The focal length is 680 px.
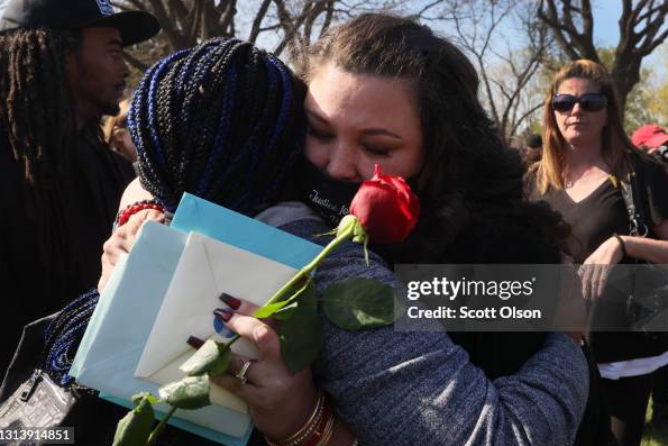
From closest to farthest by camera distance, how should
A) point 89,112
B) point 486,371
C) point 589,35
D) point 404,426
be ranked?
1. point 404,426
2. point 486,371
3. point 89,112
4. point 589,35

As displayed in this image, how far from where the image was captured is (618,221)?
3615mm

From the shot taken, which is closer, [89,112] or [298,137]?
[298,137]

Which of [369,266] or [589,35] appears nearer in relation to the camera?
[369,266]

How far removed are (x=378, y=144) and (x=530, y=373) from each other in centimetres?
55

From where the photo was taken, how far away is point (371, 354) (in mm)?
1174

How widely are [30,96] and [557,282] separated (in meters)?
2.03

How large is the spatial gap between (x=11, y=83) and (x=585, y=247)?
9.32 ft

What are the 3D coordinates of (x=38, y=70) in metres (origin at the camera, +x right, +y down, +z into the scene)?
(-1.15, -0.59, 2.63)

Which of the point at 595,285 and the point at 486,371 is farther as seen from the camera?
the point at 595,285

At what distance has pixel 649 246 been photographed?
3.46m

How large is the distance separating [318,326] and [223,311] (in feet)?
0.53

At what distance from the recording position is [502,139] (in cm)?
175

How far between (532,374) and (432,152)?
0.52 metres

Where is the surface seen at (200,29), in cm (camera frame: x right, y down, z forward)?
(-238, -344, 1208)

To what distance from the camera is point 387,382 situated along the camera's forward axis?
1.16 meters

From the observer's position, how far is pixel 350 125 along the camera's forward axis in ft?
4.57

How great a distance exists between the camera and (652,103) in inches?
1519

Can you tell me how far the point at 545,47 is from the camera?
21.5m

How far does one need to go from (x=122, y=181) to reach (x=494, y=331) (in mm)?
2013

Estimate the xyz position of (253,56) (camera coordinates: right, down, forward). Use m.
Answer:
(-0.16, -0.33, 1.36)

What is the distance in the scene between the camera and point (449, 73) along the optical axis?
1.55 metres

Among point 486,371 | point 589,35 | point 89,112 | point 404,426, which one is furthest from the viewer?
point 589,35
